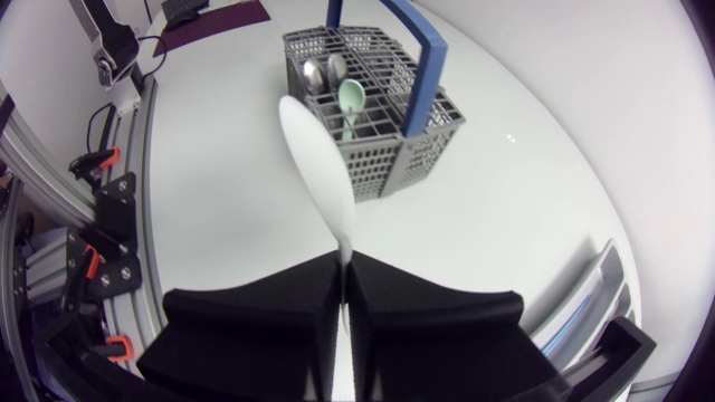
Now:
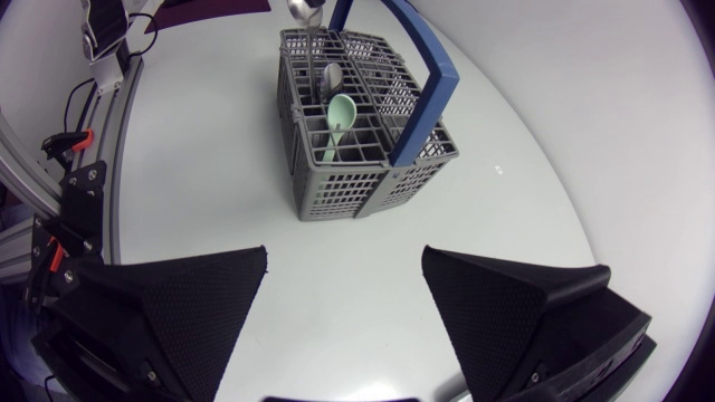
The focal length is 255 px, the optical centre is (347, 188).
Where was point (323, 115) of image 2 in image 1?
[335, 102]
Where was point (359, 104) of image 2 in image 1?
[366, 88]
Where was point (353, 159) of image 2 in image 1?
[369, 135]
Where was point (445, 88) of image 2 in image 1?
[436, 57]
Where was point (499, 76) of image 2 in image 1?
[500, 49]
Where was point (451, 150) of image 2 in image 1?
[458, 117]
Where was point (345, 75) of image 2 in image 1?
[349, 65]
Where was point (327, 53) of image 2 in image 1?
[329, 48]
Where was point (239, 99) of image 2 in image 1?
[255, 104]
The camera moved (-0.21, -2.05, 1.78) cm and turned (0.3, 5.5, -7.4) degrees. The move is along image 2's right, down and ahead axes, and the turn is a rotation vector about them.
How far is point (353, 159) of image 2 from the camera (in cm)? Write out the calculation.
In image 1: (369, 135)
Lens distortion: small
With the camera's turn undone = (369, 135) rotated by (-0.3, -5.5, 7.4) degrees = (351, 138)
Disparity in y = 138 − 159 = -21 px
Pixels from centre = 138 − 188 = -50 px
Depth = (focal length × move down − pixels from centre × move ahead) / disparity = (255 × (-2.05) − (-50) × 1.78) / (-21) = (-522.75 − (-89)) / (-21) = -433.75 / (-21) = 20.7 cm
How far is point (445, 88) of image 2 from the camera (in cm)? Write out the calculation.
In image 1: (436, 57)
Lens distortion: too large to triangulate
Depth ≈ 14.2 cm
